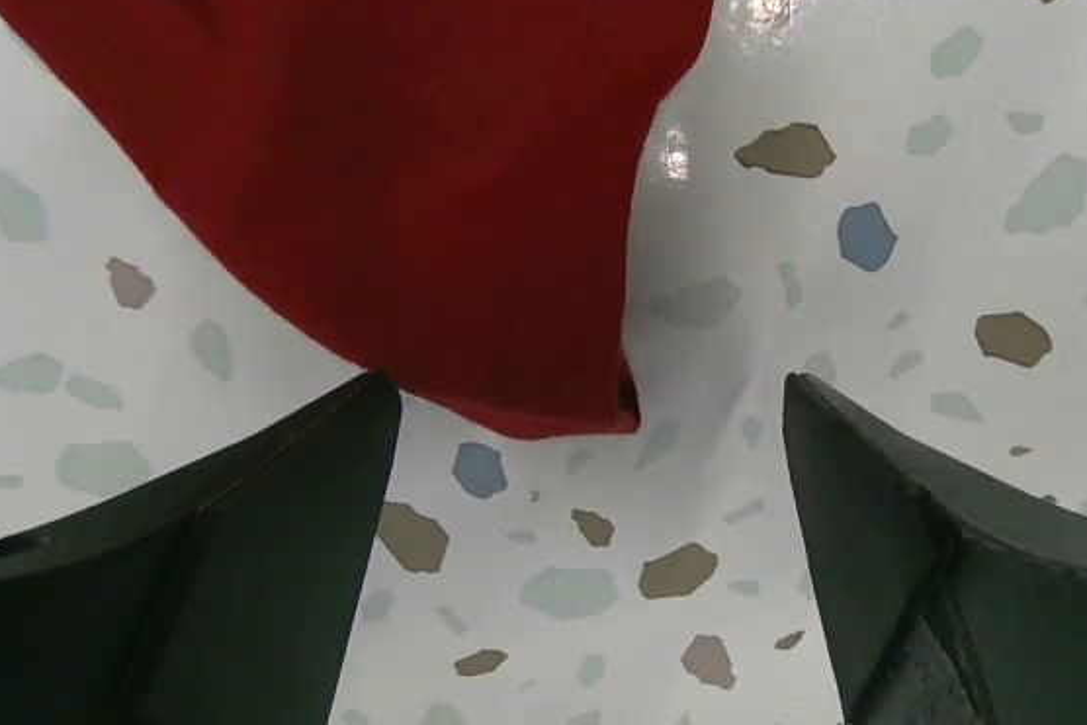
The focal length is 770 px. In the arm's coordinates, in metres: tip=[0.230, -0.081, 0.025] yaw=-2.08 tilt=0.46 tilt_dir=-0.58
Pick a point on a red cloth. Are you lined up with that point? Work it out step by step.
Red cloth: pixel (380, 26)
Where the gripper would land: (588, 355)
Gap right in the picture ≈ -0.036 m
Gap up in the picture ≈ 0.066 m
Picture right, in the arm's axes = (cos(yaw), sin(yaw)) = (cos(-2.08), sin(-2.08)) = (-0.487, -0.873)
Picture up, in the arm's axes = (-sin(yaw), cos(yaw)) = (0.873, -0.487)
Move = gap right × picture right + gap up × picture up = -0.036 × (-0.487, -0.873) + 0.066 × (0.873, -0.487) = (0.075, -0.001) m
Target = tip + move = (0.230, -0.081) + (0.075, -0.001) = (0.305, -0.082) m
Distance to move = √(0.075² + (-0.001)²) = 0.075 m
Lined up (within 0.02 m)? 0.075 ≥ 0.02, so no
